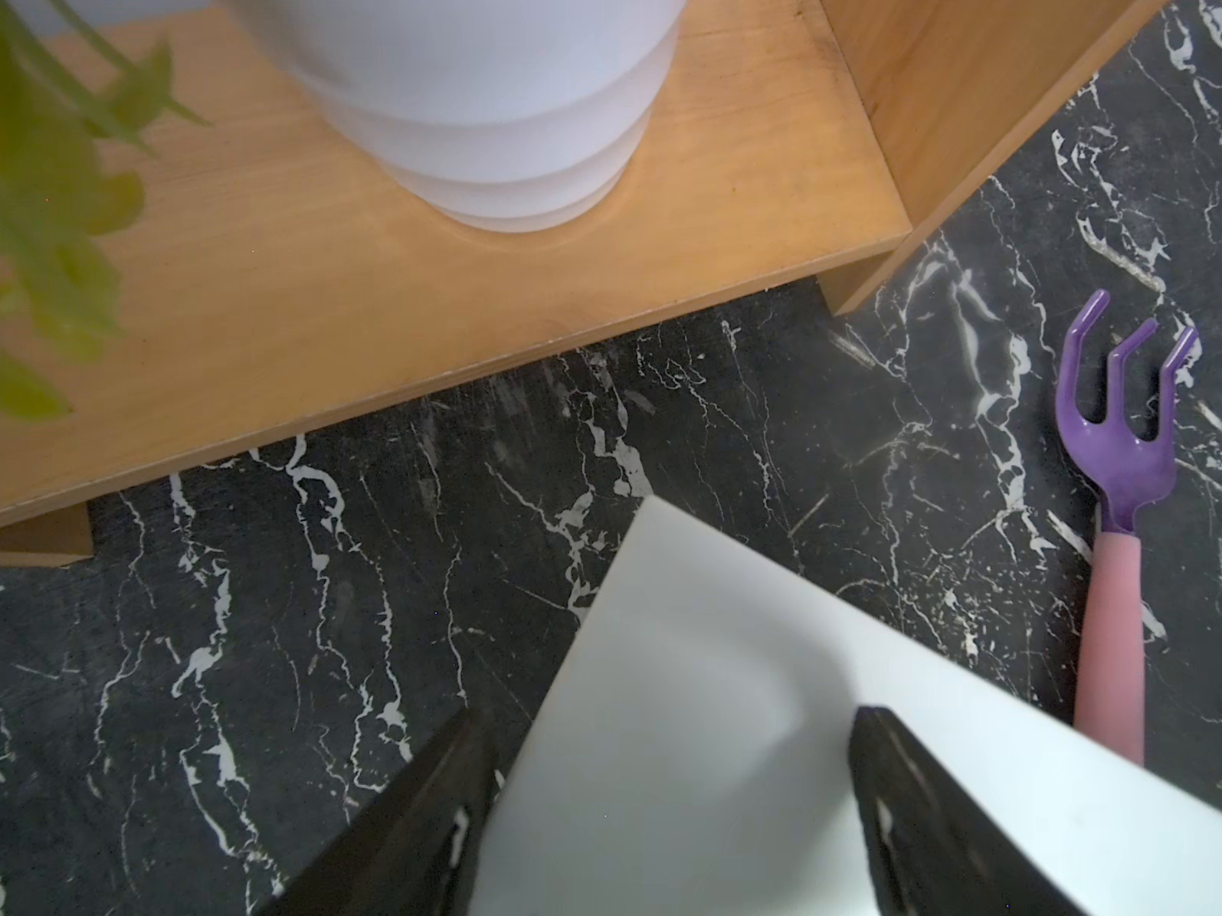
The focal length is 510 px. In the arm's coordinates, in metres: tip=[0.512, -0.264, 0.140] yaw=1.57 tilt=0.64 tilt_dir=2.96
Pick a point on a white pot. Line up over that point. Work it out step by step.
White pot: at (496, 97)
Going straight down, the gripper lands at: (677, 737)
Gap right in the picture ≈ -0.037 m
Gap up in the picture ≈ 0.119 m
Picture right, in the arm's axes = (cos(yaw), sin(yaw)) = (cos(1.57), sin(1.57)) = (0.001, 1.000)
Picture up, in the arm's axes = (-sin(yaw), cos(yaw)) = (-1.000, 0.001)
Move = gap right × picture right + gap up × picture up = -0.037 × (0.001, 1.000) + 0.119 × (-1.000, 0.001) = (-0.119, -0.037) m
Target = tip + move = (0.512, -0.264) + (-0.119, -0.037) = (0.393, -0.301) m
Distance to move = √((-0.119)² + (-0.037)²) = 0.125 m
Lined up to begin with (within 0.02 m)? 0.125 ≥ 0.02, so no
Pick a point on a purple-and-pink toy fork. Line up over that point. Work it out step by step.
Purple-and-pink toy fork: at (1129, 467)
Going straight down, the gripper lands at: (677, 737)
Gap right in the picture ≈ 0.241 m
Gap up in the picture ≈ 0.064 m
Picture right, in the arm's axes = (cos(yaw), sin(yaw)) = (cos(1.57), sin(1.57)) = (0.001, 1.000)
Picture up, in the arm's axes = (-sin(yaw), cos(yaw)) = (-1.000, 0.001)
Move = gap right × picture right + gap up × picture up = 0.241 × (0.001, 1.000) + 0.064 × (-1.000, 0.001) = (-0.064, 0.241) m
Target = tip + move = (0.512, -0.264) + (-0.064, 0.241) = (0.448, -0.023) m
Distance to move = √((-0.064)² + 0.241²) = 0.249 m
Lined up to begin with (within 0.02 m)? 0.249 ≥ 0.02, so no
